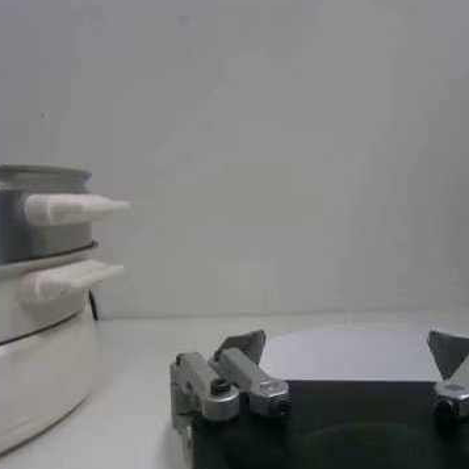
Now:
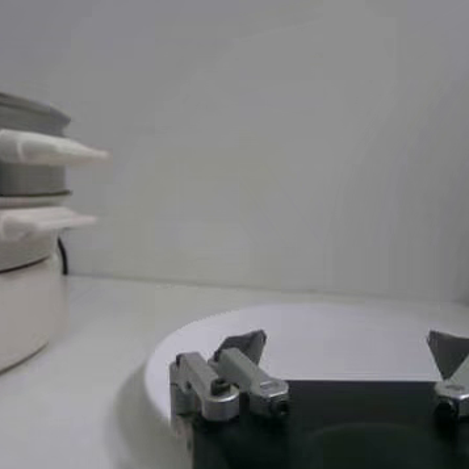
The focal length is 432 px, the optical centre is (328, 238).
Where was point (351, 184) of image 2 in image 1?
[364, 202]
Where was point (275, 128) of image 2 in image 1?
[284, 155]
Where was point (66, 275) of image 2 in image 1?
[98, 325]
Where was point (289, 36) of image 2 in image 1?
[288, 65]
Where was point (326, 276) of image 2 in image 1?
[350, 295]
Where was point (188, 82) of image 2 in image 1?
[195, 121]
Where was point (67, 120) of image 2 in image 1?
[88, 175]
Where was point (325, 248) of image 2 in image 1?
[345, 268]
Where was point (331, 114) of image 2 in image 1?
[337, 136]
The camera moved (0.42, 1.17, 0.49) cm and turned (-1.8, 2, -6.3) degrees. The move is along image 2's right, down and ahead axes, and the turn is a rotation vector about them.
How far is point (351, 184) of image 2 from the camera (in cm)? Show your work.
Same point in image 1: (364, 202)
Lens distortion: small
Corrected for the turn = (364, 202) rotated by (1.8, -2, 6.3) degrees = (353, 192)
Shift in y = 192 - 184 = 8 px, too small to triangulate
Depth by eye ~ 67.4 cm
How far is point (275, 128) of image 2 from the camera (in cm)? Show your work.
Same point in image 1: (284, 155)
Lens distortion: small
Corrected for the turn = (284, 155) rotated by (1.8, -2, 6.3) degrees = (279, 135)
Shift in y = 135 - 128 = 7 px, too small to triangulate
Depth by eye ~ 65.6 cm
